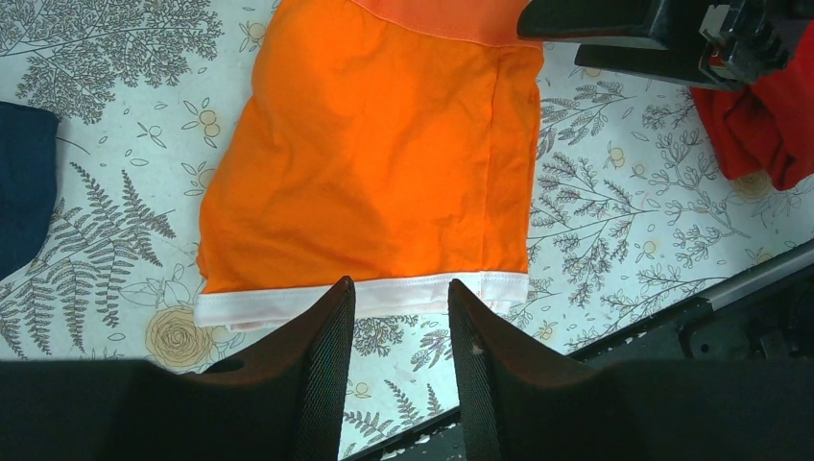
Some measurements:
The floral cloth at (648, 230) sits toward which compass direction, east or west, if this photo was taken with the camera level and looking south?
west

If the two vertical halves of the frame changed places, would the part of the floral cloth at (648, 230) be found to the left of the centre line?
yes

